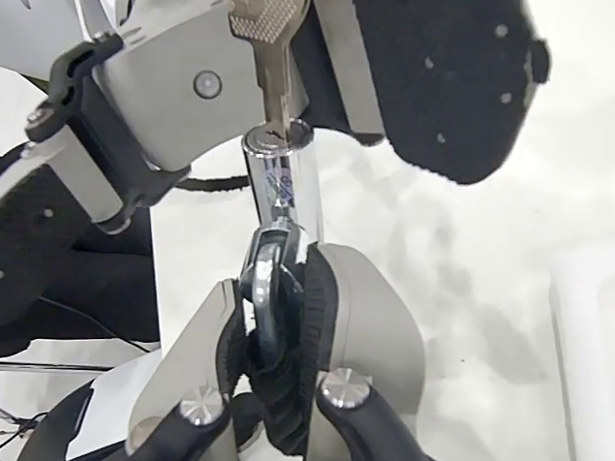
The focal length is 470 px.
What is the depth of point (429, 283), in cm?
28.7
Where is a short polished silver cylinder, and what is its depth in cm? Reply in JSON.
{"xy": [282, 163], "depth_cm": 12.3}
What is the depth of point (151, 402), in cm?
9.0
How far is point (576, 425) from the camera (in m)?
0.188
